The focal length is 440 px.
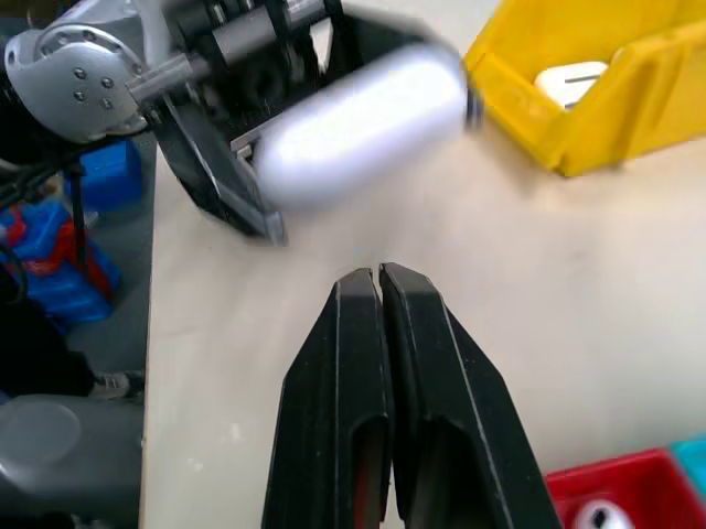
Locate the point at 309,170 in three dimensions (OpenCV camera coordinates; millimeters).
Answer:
(-9, -21, 103)

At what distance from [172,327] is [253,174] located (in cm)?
16.8

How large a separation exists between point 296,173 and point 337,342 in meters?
0.050

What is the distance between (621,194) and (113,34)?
0.942 feet

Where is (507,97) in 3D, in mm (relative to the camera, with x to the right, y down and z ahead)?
(106, -107, 285)

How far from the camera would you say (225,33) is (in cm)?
13.2

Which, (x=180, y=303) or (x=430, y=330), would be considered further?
(x=180, y=303)

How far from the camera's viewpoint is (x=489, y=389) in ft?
0.206

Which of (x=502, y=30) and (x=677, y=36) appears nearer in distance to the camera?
(x=677, y=36)

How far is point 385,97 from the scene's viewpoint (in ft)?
0.348

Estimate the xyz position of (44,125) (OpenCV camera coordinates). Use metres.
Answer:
(-0.155, -0.069, 0.219)

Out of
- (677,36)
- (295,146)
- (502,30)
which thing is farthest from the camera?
(502,30)

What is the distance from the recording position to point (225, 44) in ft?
0.433

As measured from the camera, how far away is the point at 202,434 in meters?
0.204

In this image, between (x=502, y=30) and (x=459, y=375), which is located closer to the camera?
(x=459, y=375)

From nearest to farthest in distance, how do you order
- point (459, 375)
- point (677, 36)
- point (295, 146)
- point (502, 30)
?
point (459, 375), point (295, 146), point (677, 36), point (502, 30)

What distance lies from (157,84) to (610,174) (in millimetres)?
268

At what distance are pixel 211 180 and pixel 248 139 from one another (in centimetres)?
3.3

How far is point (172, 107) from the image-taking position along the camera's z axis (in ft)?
0.417

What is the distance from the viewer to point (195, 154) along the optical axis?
12.1 centimetres

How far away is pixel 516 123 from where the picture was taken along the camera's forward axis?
278mm

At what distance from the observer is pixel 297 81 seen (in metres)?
0.152

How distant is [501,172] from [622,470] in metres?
0.201
